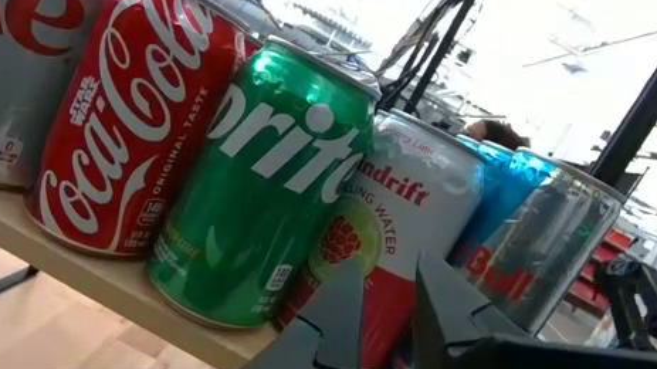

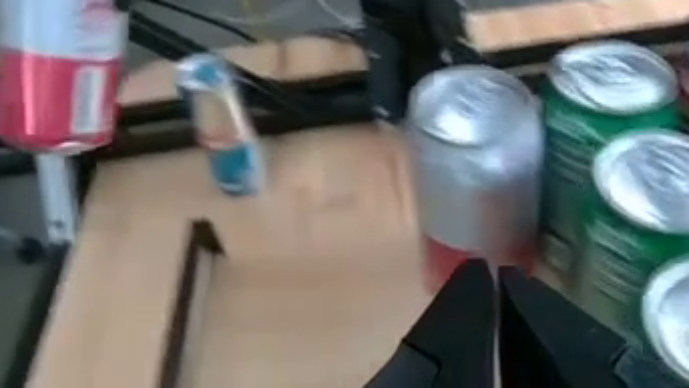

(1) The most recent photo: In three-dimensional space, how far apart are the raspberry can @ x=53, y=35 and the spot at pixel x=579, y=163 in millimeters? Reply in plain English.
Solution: It's about 280 mm.
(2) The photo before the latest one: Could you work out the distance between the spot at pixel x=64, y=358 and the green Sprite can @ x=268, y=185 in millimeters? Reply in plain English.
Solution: They're about 269 mm apart.
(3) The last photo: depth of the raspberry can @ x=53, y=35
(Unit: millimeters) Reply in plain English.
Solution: Approximately 366 mm.
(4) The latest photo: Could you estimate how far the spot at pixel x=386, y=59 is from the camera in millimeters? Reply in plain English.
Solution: Roughly 732 mm.
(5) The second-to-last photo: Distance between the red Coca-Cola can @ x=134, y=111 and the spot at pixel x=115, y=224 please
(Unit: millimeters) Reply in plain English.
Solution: ~52 mm
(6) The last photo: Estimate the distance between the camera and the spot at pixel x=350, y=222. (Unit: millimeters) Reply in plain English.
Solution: Approximately 618 mm.
